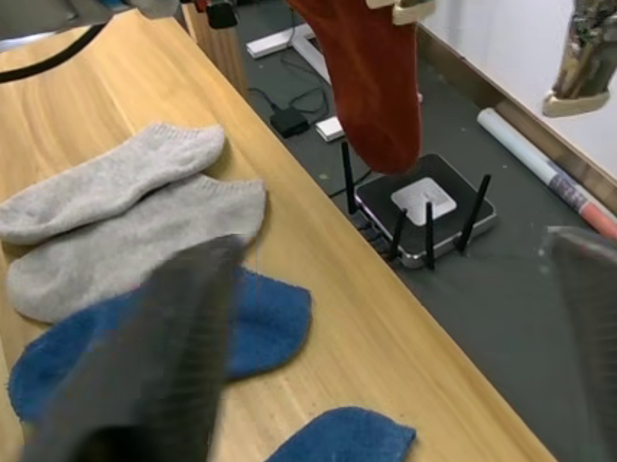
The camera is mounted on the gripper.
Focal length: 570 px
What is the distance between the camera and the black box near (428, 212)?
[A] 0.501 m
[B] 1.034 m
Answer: B
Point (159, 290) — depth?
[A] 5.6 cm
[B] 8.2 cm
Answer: B
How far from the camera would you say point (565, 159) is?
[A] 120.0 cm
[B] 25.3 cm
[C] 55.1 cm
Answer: A
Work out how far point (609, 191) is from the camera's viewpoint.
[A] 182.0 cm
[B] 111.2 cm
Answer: B
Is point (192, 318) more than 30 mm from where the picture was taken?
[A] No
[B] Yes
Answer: B
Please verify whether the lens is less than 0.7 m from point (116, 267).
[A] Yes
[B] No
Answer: A
